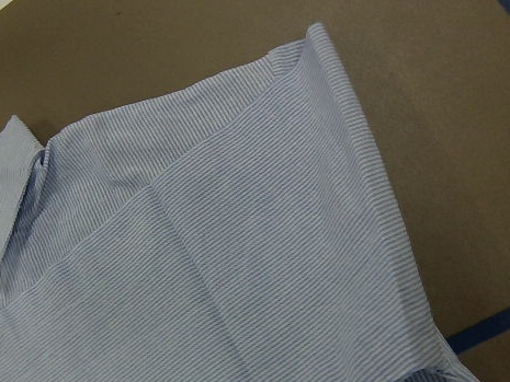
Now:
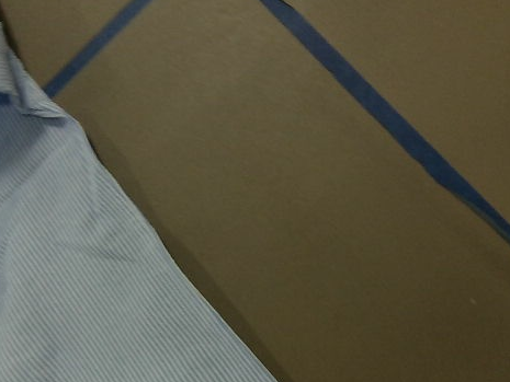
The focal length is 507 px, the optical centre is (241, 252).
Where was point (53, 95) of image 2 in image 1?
[459, 353]
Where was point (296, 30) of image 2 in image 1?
out of view
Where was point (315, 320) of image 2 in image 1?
out of view
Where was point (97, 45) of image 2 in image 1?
out of view
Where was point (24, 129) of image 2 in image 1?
out of view
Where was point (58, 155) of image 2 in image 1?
out of view
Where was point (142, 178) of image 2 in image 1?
out of view
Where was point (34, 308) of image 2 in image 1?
out of view
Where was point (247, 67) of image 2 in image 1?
out of view
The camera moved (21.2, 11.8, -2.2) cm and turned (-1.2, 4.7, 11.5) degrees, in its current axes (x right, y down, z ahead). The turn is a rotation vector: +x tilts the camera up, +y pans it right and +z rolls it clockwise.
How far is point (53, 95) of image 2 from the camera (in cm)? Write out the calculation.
Match in image 1: (459, 353)
Lens distortion: small
Without the rotation = (459, 353) rotated by (1.2, -4.7, -11.5) degrees = (425, 299)
Disparity in x = 425 - 53 = 372 px
Pixels from centre = 425 - 241 = 184 px
Depth = (focal length * move right - pixels from centre * move ahead) / disparity = (507 * 21.2 - 184 * (-2.2)) / 372 = (10748.4 - (-404.8)) / 372 = 11153.2 / 372 = 30.0 cm
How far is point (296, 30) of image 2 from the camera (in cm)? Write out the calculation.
Match in image 1: out of view, so can't triangulate
Depth by eye ≈ 26.3 cm
